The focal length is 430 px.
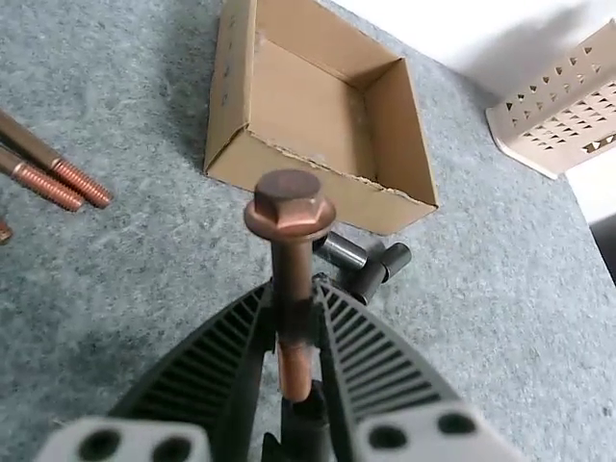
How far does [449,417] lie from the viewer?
0.254 feet

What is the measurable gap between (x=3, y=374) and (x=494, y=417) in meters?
0.31

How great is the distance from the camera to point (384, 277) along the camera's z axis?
0.30 m

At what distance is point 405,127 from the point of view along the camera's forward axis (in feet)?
1.14

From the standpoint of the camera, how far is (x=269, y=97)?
322mm

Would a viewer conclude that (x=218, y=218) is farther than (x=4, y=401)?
Yes

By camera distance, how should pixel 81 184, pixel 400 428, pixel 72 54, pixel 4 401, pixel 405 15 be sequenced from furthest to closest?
pixel 405 15 > pixel 72 54 > pixel 81 184 > pixel 4 401 > pixel 400 428

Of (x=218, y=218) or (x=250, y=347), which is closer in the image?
(x=250, y=347)

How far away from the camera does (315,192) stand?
0.10 meters

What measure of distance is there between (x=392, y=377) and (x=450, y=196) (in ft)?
1.17

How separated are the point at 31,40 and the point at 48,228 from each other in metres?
0.11

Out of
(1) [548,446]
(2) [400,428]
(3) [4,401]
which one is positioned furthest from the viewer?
(1) [548,446]

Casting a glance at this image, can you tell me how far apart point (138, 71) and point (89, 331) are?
6.22 inches

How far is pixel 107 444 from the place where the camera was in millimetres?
73

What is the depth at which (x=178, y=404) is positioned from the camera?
8.6 cm

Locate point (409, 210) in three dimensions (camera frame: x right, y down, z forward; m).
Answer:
(0.069, -0.013, 0.296)

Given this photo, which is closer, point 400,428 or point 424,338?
point 400,428

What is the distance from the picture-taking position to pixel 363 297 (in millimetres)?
277

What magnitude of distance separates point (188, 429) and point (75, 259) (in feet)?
0.50

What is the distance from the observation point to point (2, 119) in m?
0.19

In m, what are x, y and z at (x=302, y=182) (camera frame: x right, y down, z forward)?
(-0.001, -0.012, 0.107)

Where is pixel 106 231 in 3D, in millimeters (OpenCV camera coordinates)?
(-98, 1, 212)

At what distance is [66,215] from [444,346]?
0.858ft
